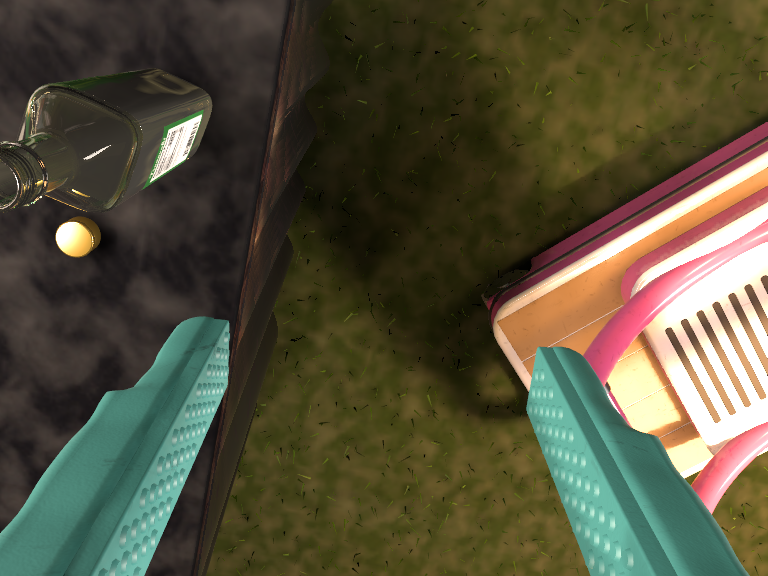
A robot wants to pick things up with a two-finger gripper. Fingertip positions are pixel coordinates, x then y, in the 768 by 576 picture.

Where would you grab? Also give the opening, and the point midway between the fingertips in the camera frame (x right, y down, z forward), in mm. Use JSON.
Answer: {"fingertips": [[61, 208], [102, 259]], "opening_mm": 53, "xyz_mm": [-256, -46, 612]}

